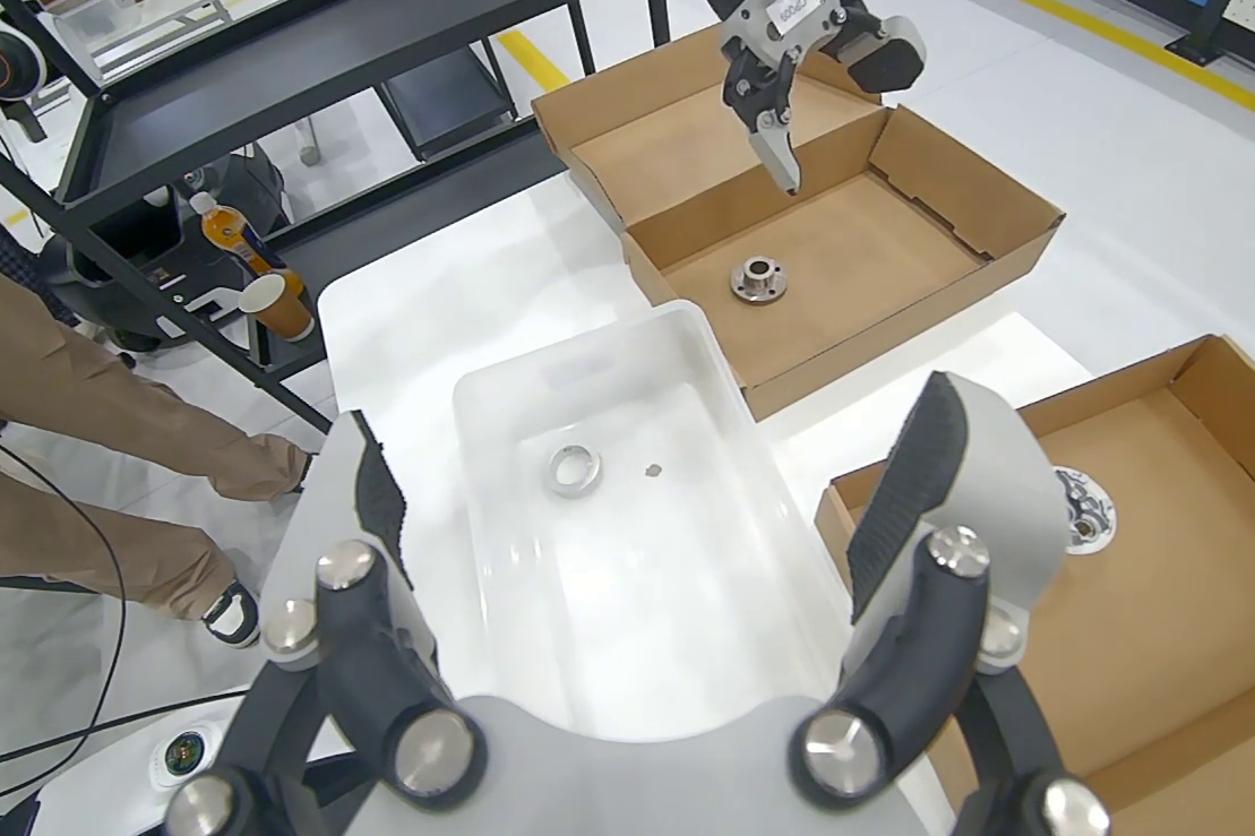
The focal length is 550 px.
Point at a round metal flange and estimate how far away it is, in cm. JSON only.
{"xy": [759, 278], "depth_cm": 51.7}
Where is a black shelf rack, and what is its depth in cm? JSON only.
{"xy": [297, 89], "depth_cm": 63.8}
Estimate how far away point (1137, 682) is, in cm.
31.8
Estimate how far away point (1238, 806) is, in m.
0.230
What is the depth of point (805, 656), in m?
0.361
